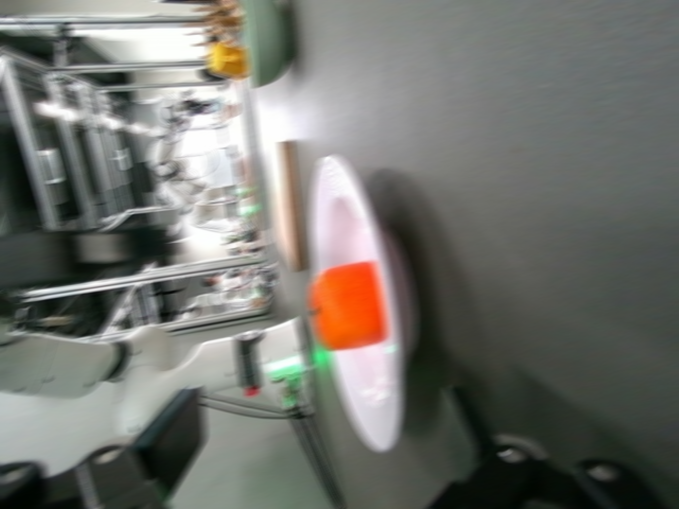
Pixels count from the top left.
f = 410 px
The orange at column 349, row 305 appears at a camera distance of 287mm.
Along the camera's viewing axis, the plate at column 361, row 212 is 243mm out.
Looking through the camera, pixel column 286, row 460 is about 868mm away.
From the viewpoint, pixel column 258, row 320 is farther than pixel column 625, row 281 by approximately 1416mm.
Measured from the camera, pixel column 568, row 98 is 128mm away.
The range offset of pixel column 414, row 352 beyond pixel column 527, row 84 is 144mm.
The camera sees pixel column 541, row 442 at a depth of 164mm.
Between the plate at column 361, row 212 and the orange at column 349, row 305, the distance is 75mm.
